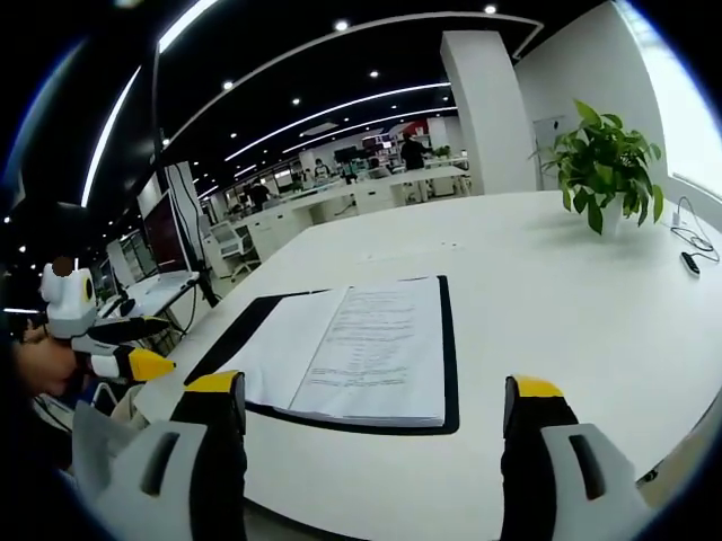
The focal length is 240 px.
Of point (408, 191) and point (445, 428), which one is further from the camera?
point (408, 191)

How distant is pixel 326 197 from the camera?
2638 mm

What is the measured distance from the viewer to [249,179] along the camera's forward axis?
5.285 metres

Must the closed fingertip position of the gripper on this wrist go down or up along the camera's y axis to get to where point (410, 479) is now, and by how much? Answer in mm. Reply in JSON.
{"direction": "down", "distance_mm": 122}

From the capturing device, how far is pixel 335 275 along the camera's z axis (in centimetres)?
59.2

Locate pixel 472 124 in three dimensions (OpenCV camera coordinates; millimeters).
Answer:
(1139, -1699, 2092)

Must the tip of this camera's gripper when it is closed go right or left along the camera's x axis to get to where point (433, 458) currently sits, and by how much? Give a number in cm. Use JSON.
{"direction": "right", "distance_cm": 5.5}

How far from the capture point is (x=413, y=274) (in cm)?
49.4

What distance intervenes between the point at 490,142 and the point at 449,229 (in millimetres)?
2242

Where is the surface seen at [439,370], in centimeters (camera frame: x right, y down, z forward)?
(8.0, 10.9, 25.3)

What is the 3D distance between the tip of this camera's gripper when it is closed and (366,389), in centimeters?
14.8

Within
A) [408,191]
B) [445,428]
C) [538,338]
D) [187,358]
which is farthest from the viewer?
[408,191]

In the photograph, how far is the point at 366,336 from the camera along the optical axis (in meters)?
0.345

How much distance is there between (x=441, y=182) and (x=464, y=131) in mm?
2122

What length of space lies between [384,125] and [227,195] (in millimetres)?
4572

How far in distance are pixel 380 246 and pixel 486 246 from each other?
304 mm

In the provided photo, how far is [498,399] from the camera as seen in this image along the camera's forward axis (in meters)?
0.203

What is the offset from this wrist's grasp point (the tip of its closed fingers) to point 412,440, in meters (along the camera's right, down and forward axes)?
(0.038, 0.101, 0.068)

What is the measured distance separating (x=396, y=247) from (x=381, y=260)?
81mm

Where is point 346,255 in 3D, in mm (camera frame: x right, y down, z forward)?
(-69, -63, 702)

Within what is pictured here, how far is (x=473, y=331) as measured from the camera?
0.305m

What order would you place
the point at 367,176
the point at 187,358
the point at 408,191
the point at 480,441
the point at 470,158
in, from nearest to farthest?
the point at 480,441
the point at 187,358
the point at 470,158
the point at 367,176
the point at 408,191

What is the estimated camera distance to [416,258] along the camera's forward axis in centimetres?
56.0

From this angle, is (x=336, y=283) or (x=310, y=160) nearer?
(x=336, y=283)

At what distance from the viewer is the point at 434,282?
0.433 m

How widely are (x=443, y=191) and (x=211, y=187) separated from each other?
18.585ft
